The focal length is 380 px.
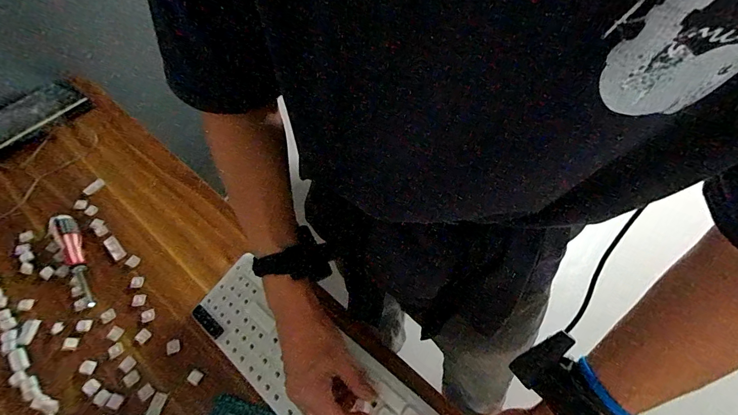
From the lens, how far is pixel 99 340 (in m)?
0.592

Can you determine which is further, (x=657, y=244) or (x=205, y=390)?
(x=205, y=390)

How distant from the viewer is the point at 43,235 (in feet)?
2.274

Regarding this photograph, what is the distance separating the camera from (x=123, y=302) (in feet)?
2.047

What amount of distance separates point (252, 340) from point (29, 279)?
437 mm

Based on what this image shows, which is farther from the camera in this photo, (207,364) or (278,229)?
(207,364)

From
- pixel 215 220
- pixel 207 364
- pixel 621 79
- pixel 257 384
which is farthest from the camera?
pixel 215 220

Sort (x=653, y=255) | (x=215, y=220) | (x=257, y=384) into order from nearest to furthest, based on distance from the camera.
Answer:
(x=653, y=255) < (x=257, y=384) < (x=215, y=220)

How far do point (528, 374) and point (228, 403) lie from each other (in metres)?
0.414

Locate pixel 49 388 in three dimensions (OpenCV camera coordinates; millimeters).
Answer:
(-472, 268, 557)

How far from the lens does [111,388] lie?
55.4 centimetres

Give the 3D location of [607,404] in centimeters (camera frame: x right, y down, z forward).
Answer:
(21.6, 17.8, 34.1)

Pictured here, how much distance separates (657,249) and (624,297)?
54mm

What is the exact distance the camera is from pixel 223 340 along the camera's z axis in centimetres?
56.3

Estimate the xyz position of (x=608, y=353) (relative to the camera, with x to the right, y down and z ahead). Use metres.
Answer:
(0.227, 0.138, 0.356)

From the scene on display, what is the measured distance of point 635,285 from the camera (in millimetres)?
359

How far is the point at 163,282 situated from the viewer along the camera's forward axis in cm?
65.3

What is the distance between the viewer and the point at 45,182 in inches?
30.97

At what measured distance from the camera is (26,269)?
0.664 m

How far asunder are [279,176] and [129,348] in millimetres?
407

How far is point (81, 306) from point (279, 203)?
452 millimetres

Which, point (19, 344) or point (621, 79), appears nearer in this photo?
point (621, 79)

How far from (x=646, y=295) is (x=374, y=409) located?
31.1 cm
